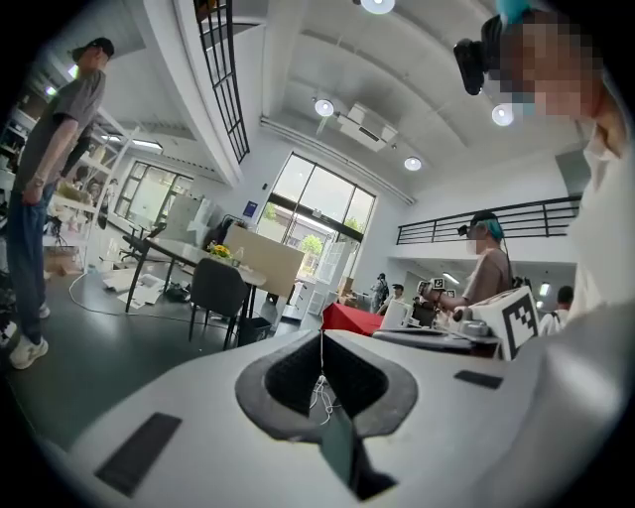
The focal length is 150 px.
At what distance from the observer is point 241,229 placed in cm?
174.6

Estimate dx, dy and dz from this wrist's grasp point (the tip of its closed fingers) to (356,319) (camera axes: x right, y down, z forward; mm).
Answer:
(284, 472, 1004)

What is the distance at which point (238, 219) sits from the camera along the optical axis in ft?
12.853

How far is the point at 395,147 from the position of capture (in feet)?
13.093

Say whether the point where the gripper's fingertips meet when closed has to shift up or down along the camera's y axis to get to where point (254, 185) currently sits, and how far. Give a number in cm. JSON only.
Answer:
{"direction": "up", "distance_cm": 217.5}

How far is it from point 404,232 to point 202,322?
608.2 cm

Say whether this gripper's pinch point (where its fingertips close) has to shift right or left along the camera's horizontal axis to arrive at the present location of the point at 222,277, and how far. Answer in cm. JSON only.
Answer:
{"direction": "left", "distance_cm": 70.8}

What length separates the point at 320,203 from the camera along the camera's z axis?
495.8 cm

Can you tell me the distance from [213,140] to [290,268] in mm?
2872

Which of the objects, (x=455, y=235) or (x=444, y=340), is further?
(x=455, y=235)

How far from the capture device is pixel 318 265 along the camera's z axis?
16.154 feet

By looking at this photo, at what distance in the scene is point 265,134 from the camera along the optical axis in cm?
418.0

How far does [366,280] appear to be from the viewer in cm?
503.1

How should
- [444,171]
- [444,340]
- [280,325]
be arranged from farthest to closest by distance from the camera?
[444,171] > [280,325] > [444,340]

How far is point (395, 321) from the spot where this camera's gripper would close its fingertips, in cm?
111.7

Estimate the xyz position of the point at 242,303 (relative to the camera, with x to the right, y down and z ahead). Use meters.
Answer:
(-0.642, 0.410, 1.133)

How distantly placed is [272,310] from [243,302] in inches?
65.77

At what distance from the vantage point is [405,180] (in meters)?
5.335

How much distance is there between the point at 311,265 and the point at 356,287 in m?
1.714

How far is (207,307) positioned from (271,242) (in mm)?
1079

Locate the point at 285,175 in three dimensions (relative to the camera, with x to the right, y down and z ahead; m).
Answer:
(-1.158, -2.651, 4.617)

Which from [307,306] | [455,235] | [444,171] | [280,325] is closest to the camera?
[280,325]

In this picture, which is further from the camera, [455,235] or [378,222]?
[378,222]

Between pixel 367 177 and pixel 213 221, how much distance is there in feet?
17.080

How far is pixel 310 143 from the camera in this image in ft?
13.934

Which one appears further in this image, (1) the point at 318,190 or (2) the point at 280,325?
(1) the point at 318,190

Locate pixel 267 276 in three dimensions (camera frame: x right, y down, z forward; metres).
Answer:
(-0.675, 0.289, 1.857)
